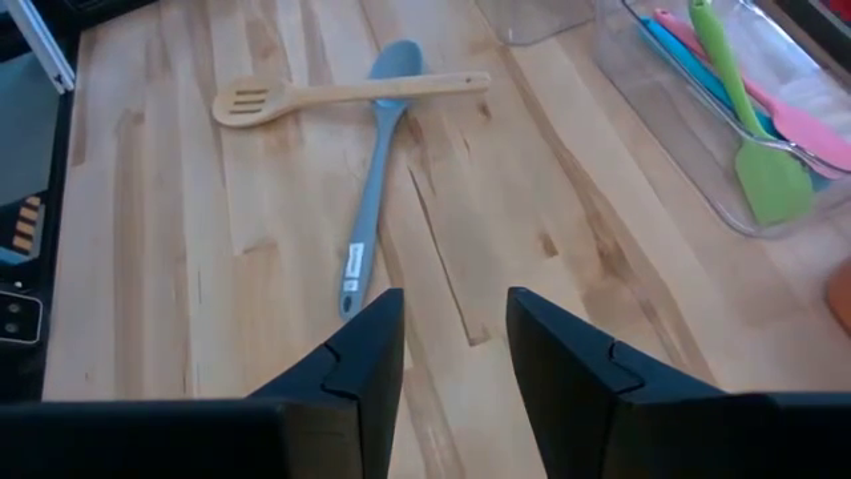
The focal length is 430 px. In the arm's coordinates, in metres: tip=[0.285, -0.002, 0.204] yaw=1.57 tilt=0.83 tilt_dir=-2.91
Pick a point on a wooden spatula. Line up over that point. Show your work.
Wooden spatula: at (349, 93)
Where the gripper would land: (514, 393)
Gap right in the image: about -0.129 m
Gap up in the image: about 0.267 m
Image right, in the arm's axes = (cos(yaw), sin(yaw)) = (cos(1.57), sin(1.57)) = (0.001, 1.000)
Image up, in the arm's axes = (-sin(yaw), cos(yaw)) = (-1.000, 0.001)
Move = gap right * image right + gap up * image up = -0.129 * (0.001, 1.000) + 0.267 * (-1.000, 0.001) = (-0.267, -0.129) m
Target = tip + move = (0.285, -0.002) + (-0.267, -0.129) = (0.018, -0.131) m
Distance to move = sqrt((-0.267)^2 + (-0.129)^2) = 0.297 m
Lined up already (within 0.02 m)? 0.297 >= 0.02, so no
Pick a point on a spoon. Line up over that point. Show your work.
Spoon: at (372, 173)
Where the gripper would land: (514, 393)
Gap right in the image: about -0.105 m
Gap up in the image: about 0.182 m
Image right, in the arm's axes = (cos(yaw), sin(yaw)) = (cos(1.57), sin(1.57)) = (0.001, 1.000)
Image up, in the arm's axes = (-sin(yaw), cos(yaw)) = (-1.000, 0.001)
Move = gap right * image right + gap up * image up = -0.105 * (0.001, 1.000) + 0.182 * (-1.000, 0.001) = (-0.182, -0.105) m
Target = tip + move = (0.285, -0.002) + (-0.182, -0.105) = (0.103, -0.107) m
Distance to move = sqrt((-0.182)^2 + (-0.105)^2) = 0.210 m
Lined up already (within 0.02 m)? 0.210 >= 0.02, so no
